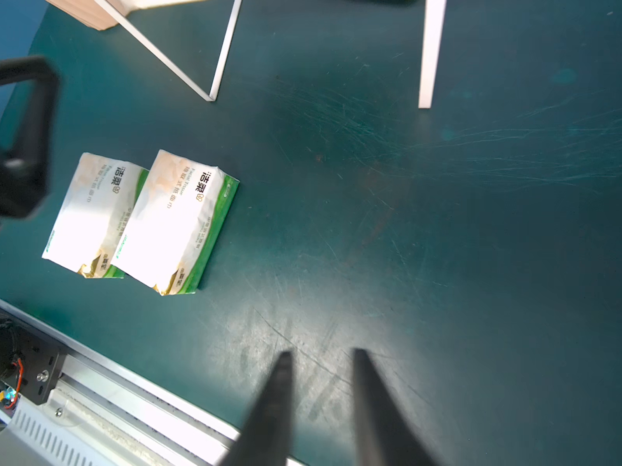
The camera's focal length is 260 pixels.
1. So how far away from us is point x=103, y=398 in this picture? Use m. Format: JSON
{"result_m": 0.342}
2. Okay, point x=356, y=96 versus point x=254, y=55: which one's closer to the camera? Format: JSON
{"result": "point x=356, y=96"}
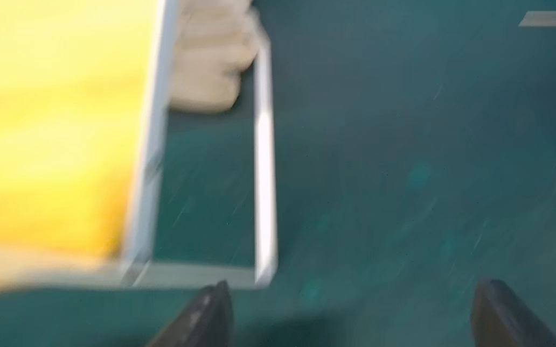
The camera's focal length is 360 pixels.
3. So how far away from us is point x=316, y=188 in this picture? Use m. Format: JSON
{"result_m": 0.306}
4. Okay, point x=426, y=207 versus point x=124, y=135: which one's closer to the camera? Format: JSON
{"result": "point x=124, y=135"}
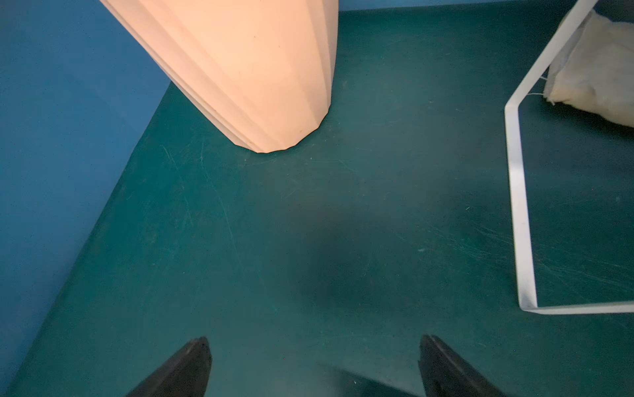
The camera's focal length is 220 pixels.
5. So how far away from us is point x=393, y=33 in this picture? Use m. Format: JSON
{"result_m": 0.296}
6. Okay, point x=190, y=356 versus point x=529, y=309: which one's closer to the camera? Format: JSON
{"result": "point x=190, y=356"}
